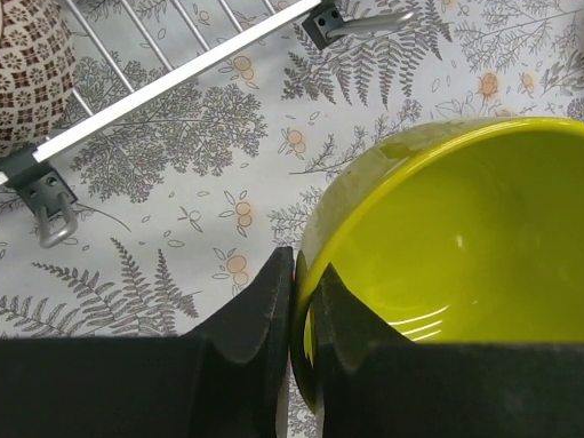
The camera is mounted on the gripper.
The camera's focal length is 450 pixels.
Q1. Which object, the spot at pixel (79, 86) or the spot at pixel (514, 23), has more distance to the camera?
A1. The spot at pixel (514, 23)

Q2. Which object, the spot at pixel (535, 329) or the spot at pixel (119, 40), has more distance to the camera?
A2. The spot at pixel (119, 40)

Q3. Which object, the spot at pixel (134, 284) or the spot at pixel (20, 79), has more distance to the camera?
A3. The spot at pixel (134, 284)

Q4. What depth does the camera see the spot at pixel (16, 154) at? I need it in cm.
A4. 19.0 centimeters

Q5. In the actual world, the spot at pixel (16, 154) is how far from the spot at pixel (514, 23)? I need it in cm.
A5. 38.8 centimeters

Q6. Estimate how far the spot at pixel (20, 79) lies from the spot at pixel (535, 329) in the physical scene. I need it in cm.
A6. 22.0 centimeters

